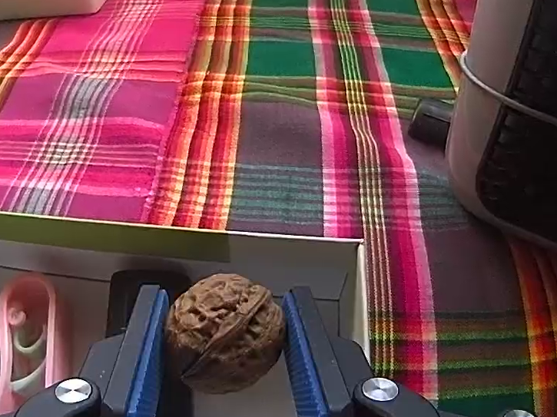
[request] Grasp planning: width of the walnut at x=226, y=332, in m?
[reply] 0.028
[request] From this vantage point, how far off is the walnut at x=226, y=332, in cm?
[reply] 10.4
